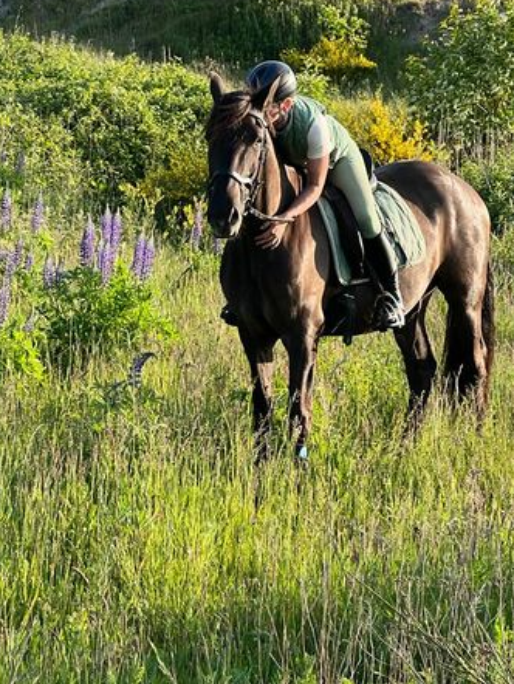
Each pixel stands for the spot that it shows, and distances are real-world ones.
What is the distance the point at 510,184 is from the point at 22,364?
8039 mm

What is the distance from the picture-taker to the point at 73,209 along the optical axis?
11.3 meters

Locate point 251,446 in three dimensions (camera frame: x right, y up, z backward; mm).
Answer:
(-26, -505, -4820)

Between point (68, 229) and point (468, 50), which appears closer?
point (68, 229)

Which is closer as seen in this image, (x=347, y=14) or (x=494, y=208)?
(x=494, y=208)

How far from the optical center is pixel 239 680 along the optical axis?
10.2 feet

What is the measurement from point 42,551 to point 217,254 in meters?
5.87

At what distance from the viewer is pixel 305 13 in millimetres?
27476

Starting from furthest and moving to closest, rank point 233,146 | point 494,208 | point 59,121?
point 59,121
point 494,208
point 233,146

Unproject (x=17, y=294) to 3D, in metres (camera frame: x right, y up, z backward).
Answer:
(-1.76, 0.35, -7.38)

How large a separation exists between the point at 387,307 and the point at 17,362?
2201 mm

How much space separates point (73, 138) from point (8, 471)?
1004cm

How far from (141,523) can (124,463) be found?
22.0 inches

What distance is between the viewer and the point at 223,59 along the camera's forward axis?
1029 inches

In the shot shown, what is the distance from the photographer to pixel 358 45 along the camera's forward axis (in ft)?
84.3

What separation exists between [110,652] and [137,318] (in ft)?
11.5

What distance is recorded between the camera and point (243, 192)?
4356 mm

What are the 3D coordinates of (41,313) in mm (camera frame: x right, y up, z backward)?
(-1398, 186, -6496)

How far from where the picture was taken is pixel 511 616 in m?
3.56

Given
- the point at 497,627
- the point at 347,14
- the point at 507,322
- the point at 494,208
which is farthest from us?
the point at 347,14

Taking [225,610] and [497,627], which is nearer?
[497,627]

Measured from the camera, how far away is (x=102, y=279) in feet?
21.9

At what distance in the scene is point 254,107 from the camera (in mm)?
4479
